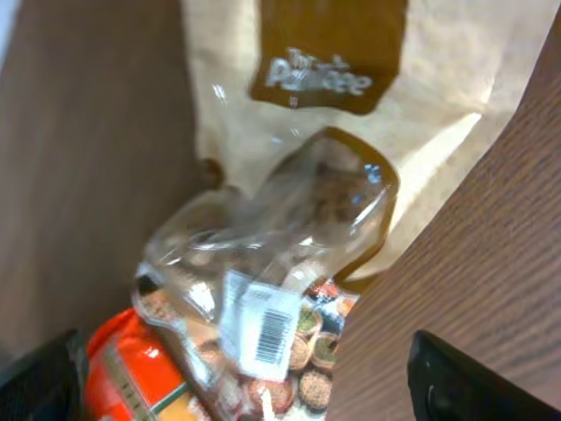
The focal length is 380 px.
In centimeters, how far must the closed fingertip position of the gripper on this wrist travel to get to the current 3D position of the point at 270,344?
9.3

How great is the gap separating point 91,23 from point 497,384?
0.304 metres

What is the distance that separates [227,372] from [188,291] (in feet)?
0.149

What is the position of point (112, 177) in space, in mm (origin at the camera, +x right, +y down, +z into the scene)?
(-123, -24, 268)

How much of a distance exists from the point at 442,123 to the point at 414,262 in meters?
0.066

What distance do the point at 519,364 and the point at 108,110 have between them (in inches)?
11.06

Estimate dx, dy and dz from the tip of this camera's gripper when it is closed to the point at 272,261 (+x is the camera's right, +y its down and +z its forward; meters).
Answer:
(0.004, -0.010, 0.088)

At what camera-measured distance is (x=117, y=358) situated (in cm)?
24.2

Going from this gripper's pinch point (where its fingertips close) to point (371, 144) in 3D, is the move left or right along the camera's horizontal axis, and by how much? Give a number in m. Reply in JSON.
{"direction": "right", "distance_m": 0.047}

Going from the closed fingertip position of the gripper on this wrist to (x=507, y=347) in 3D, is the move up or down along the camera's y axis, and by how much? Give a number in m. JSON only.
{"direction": "down", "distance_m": 0.026}

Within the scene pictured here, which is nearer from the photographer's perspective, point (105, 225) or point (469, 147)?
point (469, 147)

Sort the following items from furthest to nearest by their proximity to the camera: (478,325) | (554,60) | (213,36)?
(213,36) → (478,325) → (554,60)

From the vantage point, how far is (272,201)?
18.4 cm

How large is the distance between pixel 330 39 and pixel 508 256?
12.3 cm

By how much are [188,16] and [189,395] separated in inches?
9.44

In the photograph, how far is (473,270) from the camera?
0.578 ft

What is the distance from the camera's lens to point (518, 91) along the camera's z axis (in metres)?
0.155

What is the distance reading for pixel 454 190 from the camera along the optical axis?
0.174 meters

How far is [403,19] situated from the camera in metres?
0.165

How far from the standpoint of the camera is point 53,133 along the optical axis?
0.292m

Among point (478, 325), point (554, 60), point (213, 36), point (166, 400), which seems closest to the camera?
point (554, 60)

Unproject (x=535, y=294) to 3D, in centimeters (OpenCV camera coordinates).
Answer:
(10.7, 3.5, 16.7)

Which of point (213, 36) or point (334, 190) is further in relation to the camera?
point (213, 36)

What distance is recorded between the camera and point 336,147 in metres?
0.172

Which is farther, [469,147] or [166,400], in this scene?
[166,400]

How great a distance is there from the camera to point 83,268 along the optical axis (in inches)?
11.63

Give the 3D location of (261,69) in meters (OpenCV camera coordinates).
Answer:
(-0.010, -0.070, 0.188)
